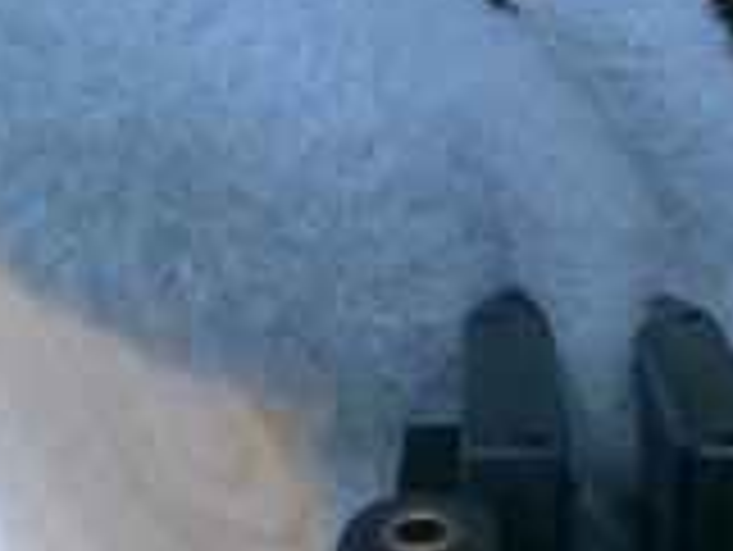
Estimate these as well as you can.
Looking at point x=512, y=430 and point x=302, y=371, the camera sits closer to point x=512, y=430.
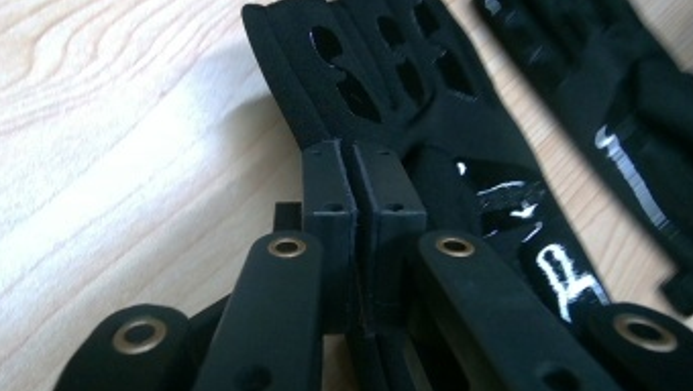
Looking at point x=21, y=332 and point x=371, y=72, the camera sits closer to point x=21, y=332.
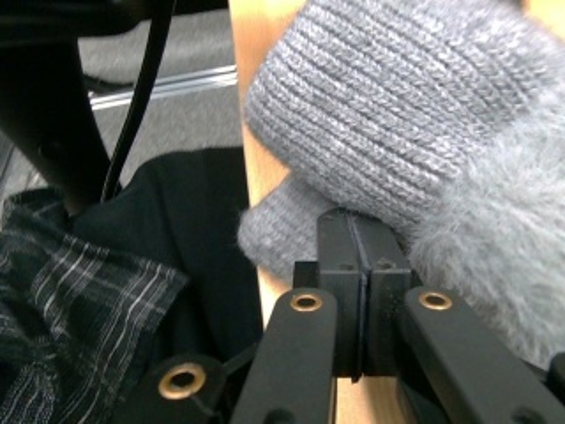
Looking at point x=320, y=290 and point x=429, y=216, the camera sits closer to point x=320, y=290.
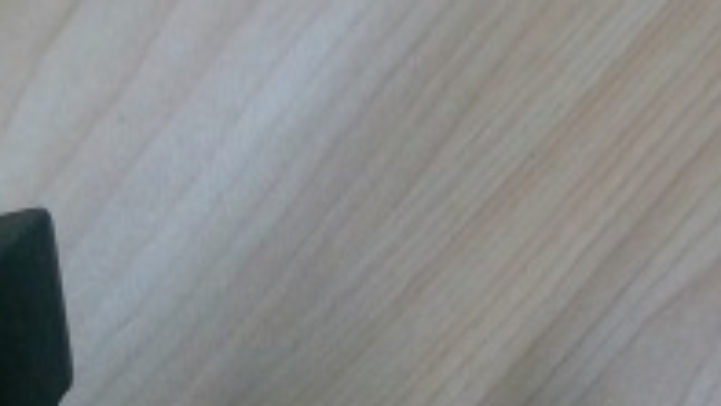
Looking at point x=53, y=334 and point x=378, y=31, the camera sits closer to point x=53, y=334.
